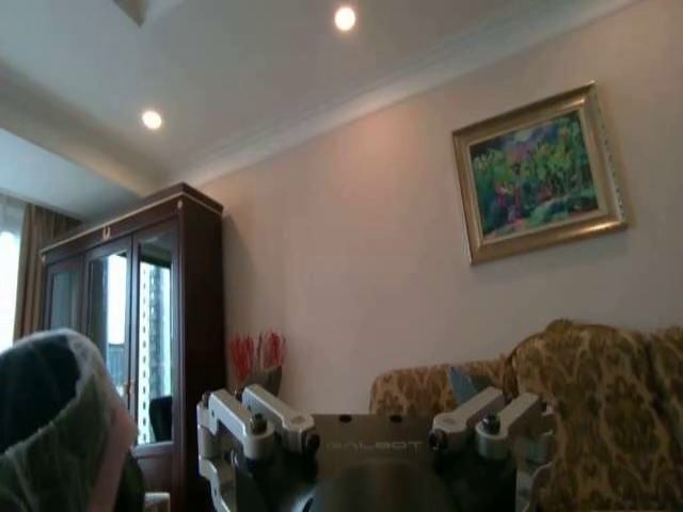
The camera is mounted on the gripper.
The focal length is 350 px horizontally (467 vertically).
does pixel <506, 258> sit closer to the lens than pixel <208, 276> does
True or false?
True
What's the range from the camera to pixel <112, 111>? Give it in m.
2.39 m
Next: pixel <464, 310> or pixel <662, 463>, which is closer to the camera?
Pixel <662, 463>
Find the depth of pixel <284, 198>. Give it in m.
2.61 m
Report the depth value at pixel <92, 36>. Give it in m.
1.92 m
Give me the direct distance from pixel <506, 258> to pixel <284, 198>. Give it in m.
1.56 m
Say how far pixel <112, 111> is from pixel <662, 463>. Give it in m.
3.33 m
